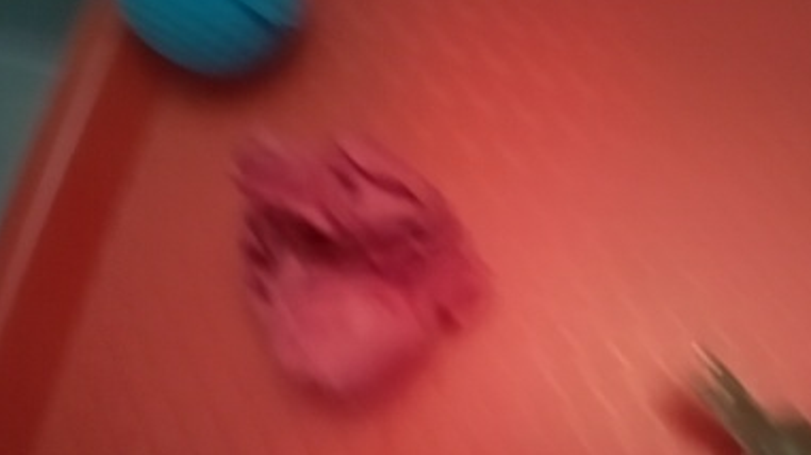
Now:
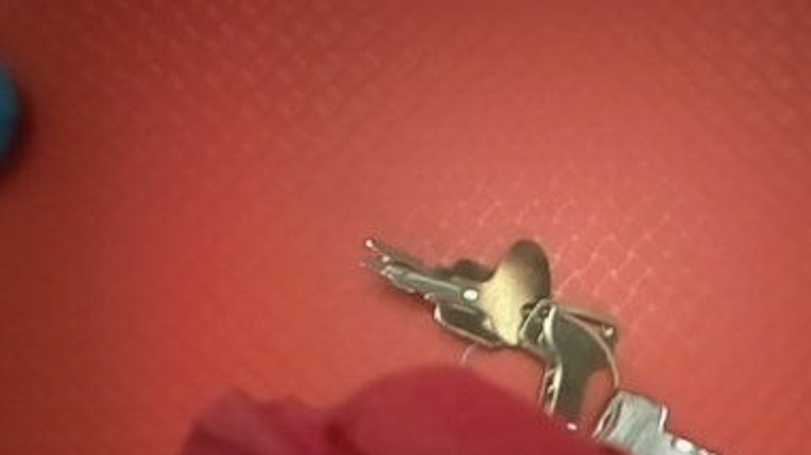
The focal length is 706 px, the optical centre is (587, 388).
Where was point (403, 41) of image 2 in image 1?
[773, 119]
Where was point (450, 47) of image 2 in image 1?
out of view
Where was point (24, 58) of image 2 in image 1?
out of view
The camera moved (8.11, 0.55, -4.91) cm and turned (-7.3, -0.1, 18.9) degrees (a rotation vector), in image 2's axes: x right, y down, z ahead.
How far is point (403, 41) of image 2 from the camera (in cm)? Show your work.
Match in image 1: (773, 119)
Lens distortion: too large to triangulate
Depth ~ 22.6 cm
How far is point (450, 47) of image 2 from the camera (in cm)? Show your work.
Match in image 1: out of view, so can't triangulate
Depth ~ 22.7 cm
